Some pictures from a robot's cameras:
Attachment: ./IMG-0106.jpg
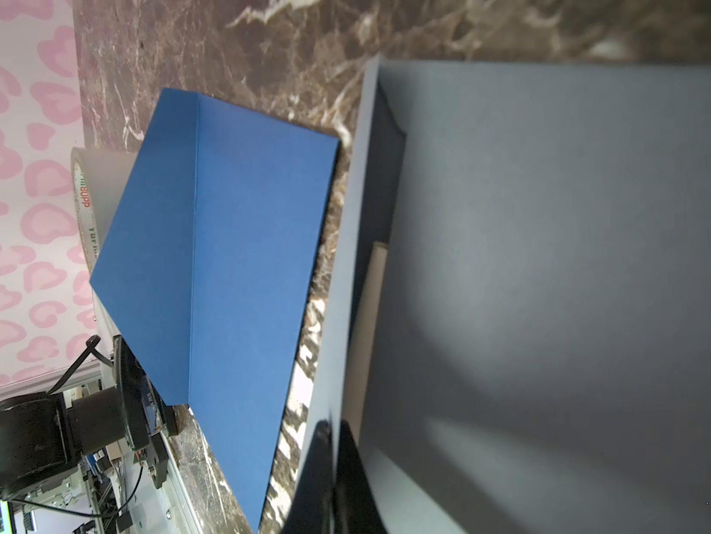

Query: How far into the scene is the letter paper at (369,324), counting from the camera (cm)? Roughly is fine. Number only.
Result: 9
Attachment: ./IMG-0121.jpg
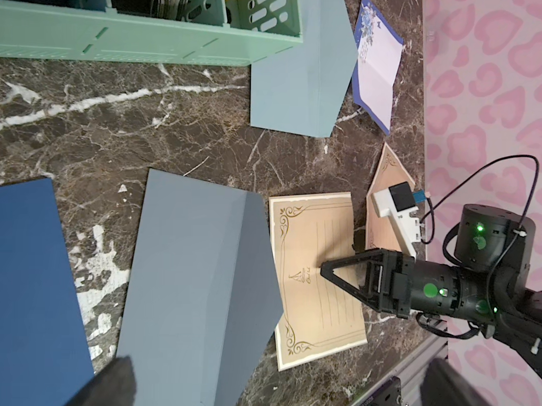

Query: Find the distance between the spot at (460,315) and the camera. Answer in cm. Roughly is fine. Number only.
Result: 39
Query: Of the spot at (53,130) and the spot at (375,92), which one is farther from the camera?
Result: spot at (375,92)
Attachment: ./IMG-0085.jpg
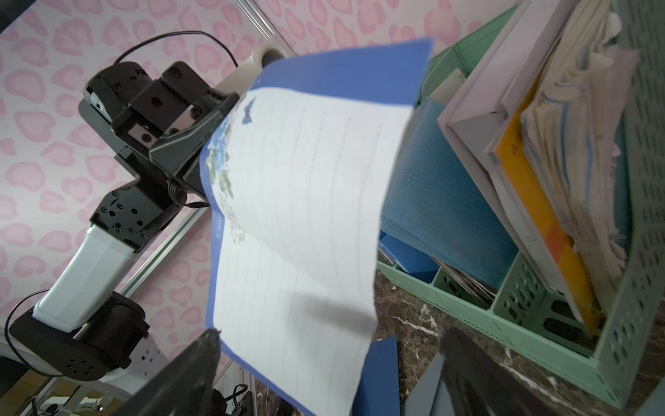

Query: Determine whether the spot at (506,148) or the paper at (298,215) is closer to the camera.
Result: paper at (298,215)
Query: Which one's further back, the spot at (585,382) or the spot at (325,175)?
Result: spot at (585,382)
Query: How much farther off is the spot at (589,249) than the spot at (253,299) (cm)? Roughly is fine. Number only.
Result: 7
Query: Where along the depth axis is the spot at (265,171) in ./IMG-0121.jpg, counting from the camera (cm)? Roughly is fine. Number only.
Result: 39
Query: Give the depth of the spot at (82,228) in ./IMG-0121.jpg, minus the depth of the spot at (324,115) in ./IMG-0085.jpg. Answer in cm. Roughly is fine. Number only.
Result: 21
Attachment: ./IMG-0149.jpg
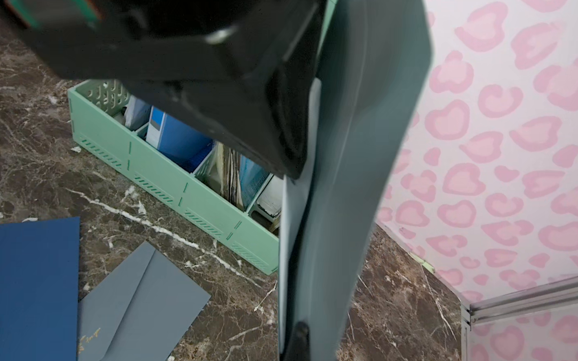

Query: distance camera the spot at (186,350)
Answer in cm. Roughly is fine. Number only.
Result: 33
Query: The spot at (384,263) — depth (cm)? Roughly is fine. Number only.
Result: 56
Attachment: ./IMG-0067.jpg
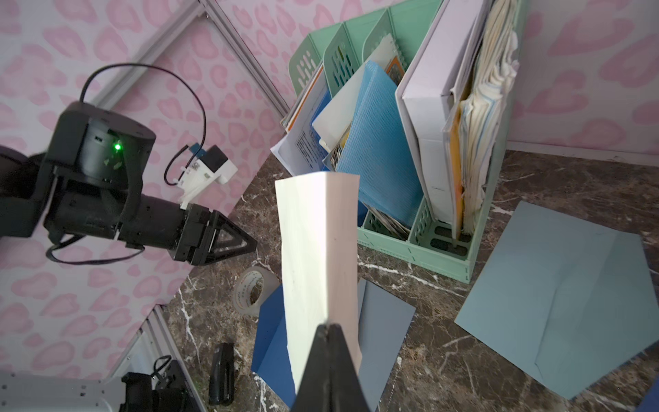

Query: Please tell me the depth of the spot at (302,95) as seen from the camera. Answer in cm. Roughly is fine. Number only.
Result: 35
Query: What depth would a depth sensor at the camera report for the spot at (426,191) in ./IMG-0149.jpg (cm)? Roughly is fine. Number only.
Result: 56
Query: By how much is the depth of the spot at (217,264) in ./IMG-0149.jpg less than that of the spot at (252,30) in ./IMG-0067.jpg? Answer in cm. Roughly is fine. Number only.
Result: 21
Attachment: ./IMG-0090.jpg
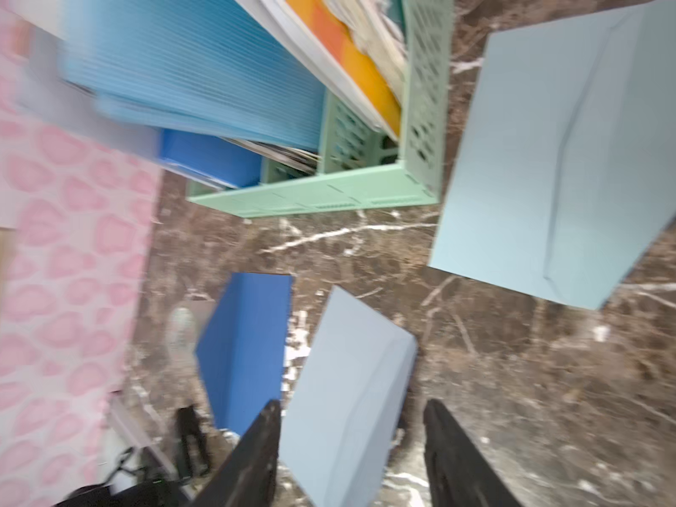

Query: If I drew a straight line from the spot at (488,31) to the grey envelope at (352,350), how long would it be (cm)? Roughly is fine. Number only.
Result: 34
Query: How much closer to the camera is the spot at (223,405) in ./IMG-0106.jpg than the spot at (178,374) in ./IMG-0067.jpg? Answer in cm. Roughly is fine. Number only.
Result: 36
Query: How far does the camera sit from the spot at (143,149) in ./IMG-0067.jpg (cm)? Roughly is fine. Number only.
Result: 23
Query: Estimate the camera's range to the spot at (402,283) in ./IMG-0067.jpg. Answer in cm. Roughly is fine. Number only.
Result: 41
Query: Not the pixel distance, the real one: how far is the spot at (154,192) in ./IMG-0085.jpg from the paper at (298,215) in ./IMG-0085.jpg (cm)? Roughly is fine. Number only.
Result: 24
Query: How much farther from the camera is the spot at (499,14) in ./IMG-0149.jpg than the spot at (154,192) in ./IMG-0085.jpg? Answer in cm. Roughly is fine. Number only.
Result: 12
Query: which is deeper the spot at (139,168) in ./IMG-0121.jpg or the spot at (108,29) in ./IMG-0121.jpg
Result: spot at (139,168) in ./IMG-0121.jpg
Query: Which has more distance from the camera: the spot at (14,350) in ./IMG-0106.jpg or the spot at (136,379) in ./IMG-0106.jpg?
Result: spot at (14,350) in ./IMG-0106.jpg
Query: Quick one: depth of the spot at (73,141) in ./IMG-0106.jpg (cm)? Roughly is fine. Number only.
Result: 43
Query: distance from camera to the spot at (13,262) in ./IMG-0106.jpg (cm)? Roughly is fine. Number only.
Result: 45
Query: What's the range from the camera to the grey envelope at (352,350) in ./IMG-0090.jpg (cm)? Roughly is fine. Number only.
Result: 32
